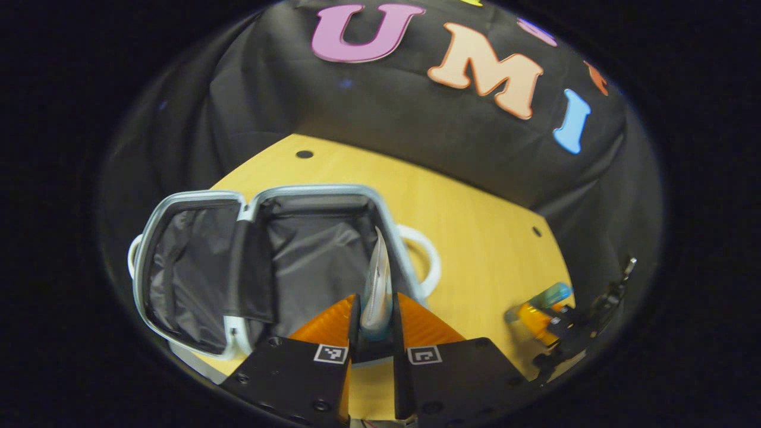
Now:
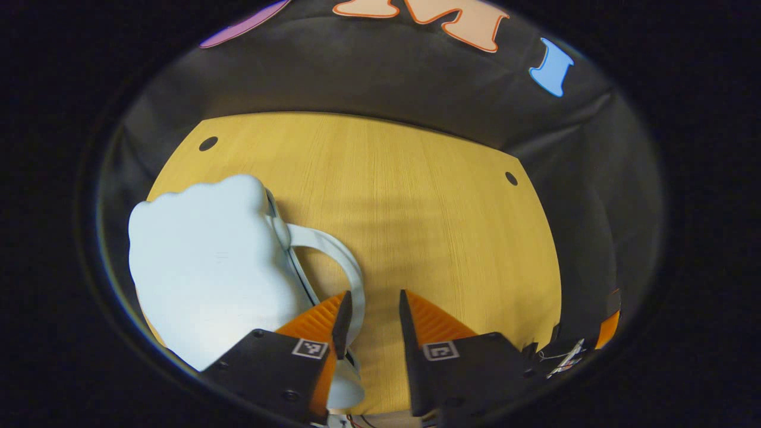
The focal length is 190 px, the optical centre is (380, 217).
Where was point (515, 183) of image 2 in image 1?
[539, 235]
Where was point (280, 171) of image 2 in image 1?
hidden
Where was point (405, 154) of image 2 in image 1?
[460, 202]
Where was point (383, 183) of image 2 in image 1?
[445, 219]
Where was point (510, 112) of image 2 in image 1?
[539, 174]
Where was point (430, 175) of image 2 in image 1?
[477, 220]
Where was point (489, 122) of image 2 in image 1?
[522, 184]
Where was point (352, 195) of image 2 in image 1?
[424, 223]
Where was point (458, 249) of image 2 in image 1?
[497, 274]
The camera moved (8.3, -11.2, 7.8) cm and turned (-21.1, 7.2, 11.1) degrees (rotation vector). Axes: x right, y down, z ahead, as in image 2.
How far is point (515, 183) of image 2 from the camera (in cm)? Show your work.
Same point in image 1: (539, 235)
Lens distortion: too large to triangulate
Estimated depth ≈ 49.9 cm
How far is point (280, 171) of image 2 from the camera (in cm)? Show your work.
Same point in image 1: hidden, so can't triangulate
Estimated depth ≈ 31.9 cm
